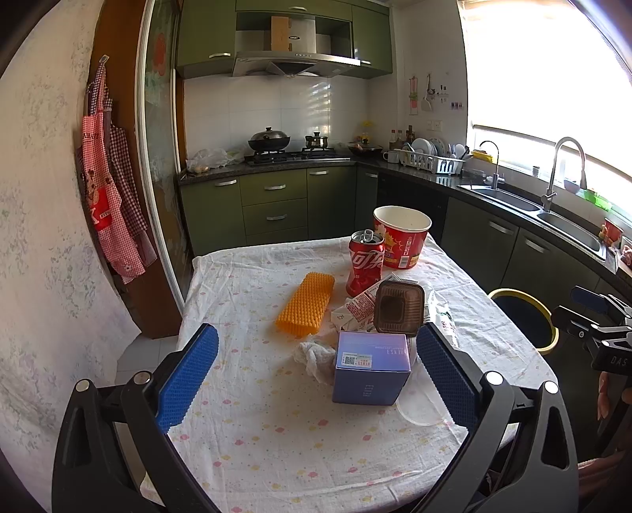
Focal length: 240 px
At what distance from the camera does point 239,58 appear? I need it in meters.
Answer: 1.118 m
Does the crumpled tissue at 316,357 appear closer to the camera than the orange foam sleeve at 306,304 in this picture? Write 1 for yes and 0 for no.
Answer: 1
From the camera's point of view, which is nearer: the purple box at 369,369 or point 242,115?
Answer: the purple box at 369,369
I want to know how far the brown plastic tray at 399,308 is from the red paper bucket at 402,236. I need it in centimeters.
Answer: 20.4 cm
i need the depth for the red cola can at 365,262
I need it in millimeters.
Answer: 382 mm
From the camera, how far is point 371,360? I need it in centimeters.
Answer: 22.5 cm
